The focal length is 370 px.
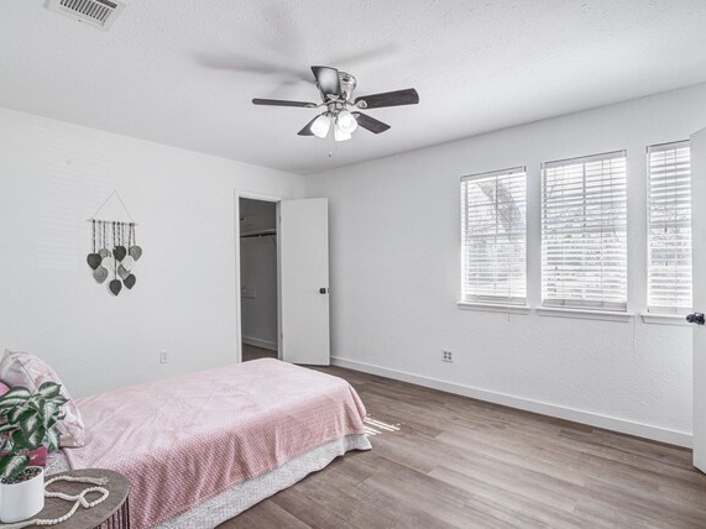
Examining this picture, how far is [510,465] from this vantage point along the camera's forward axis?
96.3 inches

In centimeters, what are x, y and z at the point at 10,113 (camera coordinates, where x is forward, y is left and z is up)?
(282, 268, 118)

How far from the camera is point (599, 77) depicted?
251 centimetres

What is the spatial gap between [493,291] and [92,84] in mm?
3610

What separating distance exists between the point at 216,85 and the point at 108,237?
1840 mm

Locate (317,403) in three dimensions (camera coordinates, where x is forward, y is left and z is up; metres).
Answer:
(2.39, 0.24, -0.90)

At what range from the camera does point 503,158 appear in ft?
11.4

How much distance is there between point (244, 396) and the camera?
7.71 feet

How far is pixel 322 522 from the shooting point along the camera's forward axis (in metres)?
1.89

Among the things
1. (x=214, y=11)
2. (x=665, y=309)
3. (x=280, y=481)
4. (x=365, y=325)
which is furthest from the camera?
(x=365, y=325)

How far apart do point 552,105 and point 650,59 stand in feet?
2.26

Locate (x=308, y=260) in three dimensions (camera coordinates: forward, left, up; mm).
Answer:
(4840, 590, 56)

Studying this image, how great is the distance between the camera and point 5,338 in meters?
2.77

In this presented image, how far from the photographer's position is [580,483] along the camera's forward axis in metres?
2.25

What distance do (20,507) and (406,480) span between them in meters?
1.87

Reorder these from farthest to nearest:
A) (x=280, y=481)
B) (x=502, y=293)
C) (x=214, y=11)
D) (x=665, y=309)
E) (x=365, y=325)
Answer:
1. (x=365, y=325)
2. (x=502, y=293)
3. (x=665, y=309)
4. (x=280, y=481)
5. (x=214, y=11)

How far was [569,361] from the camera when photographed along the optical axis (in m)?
3.13

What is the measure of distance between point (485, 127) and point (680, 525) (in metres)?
2.99

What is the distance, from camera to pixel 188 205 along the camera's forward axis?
154 inches

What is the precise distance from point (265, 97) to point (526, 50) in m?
1.73

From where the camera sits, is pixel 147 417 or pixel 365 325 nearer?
pixel 147 417

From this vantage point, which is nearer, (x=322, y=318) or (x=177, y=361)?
(x=177, y=361)

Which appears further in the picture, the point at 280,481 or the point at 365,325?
the point at 365,325
